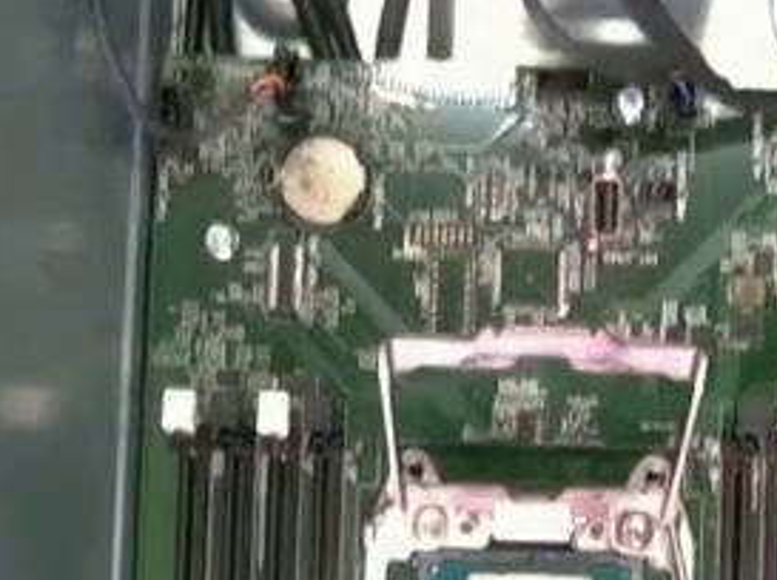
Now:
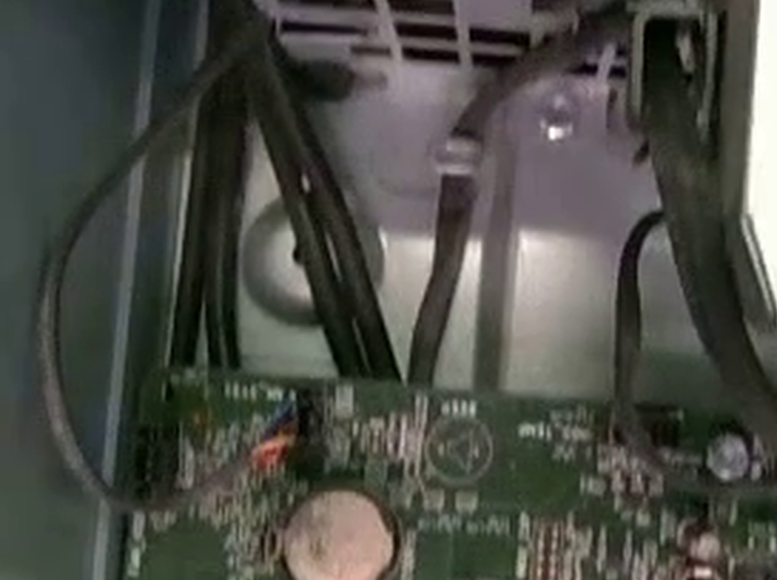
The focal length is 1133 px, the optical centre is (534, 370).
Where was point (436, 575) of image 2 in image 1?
[402, 206]
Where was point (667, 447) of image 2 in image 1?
[580, 98]
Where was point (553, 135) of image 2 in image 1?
out of view
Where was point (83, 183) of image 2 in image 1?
out of view
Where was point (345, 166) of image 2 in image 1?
out of view
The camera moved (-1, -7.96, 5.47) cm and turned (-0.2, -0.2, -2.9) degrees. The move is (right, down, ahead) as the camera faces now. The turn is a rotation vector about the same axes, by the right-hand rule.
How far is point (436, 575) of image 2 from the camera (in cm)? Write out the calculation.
In image 1: (402, 206)
Lens distortion: small
With the camera's turn undone = (402, 206) rotated by (0.2, 0.2, 2.9) degrees = (415, 196)
Shift in y = 196 - 575 = -379 px
Pixels from centre = 196 - 370 = -174 px
Depth = (focal length · move down - pixels from centre · move ahead) / shift = (1133 · (-7.96) - (-174) · 5.47) / (-379) = (-9018.68 - (-951.78)) / (-379) = -8066.9 / (-379) = 21.3 cm
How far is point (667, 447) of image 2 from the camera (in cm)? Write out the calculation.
In image 1: (580, 98)
Lens distortion: small
With the camera's turn undone = (580, 98) rotated by (0.2, 0.2, 2.9) degrees = (598, 97)
Shift in y = 97 - 447 = -350 px
Pixels from centre = 97 - 370 = -273 px
Depth = (focal length · move down - pixels from centre · move ahead) / shift = (1133 · (-7.96) - (-273) · 5.47) / (-350) = (-9018.68 - (-1493.31)) / (-350) = -7525.37 / (-350) = 21.5 cm
